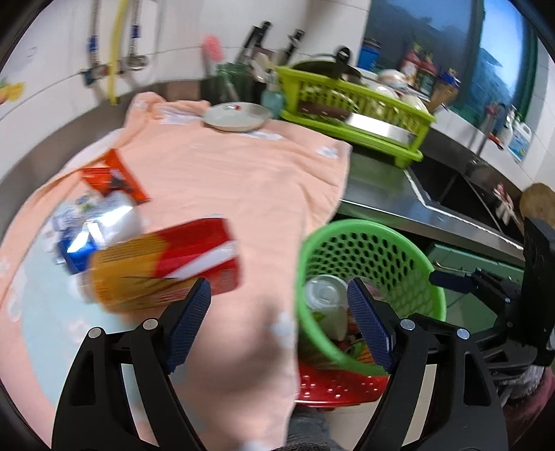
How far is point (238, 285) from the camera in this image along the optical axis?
195mm

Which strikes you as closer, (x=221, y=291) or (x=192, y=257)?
(x=192, y=257)

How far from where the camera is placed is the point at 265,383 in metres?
0.147

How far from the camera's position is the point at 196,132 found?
44.9 centimetres

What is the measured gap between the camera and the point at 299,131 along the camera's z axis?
18.16 inches

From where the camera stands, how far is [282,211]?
0.301 metres

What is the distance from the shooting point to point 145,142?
40.4cm

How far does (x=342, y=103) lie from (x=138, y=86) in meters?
0.584

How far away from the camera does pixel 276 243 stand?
0.260 m

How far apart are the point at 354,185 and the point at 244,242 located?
25.9 cm

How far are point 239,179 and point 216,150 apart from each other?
4.53 inches

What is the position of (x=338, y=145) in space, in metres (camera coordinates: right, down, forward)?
(0.131, -0.176, 0.441)

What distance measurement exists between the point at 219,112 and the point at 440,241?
0.656 m

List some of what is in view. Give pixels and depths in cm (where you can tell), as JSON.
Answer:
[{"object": "blue-and-white wrapper", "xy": [94, 229]}, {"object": "orange packet", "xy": [111, 180], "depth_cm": 19.2}, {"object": "green basket", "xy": [409, 243], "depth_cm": 34.9}, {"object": "red-and-yellow tube", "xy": [163, 267], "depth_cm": 14.5}, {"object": "red stool", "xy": [333, 385], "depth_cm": 36.6}, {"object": "white plate", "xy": [236, 116], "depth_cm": 52.6}]

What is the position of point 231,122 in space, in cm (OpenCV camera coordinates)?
(-12.2, -26.0, 49.4)

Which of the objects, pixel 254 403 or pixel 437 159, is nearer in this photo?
pixel 254 403

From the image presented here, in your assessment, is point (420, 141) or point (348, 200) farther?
point (420, 141)

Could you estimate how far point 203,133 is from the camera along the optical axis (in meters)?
0.448
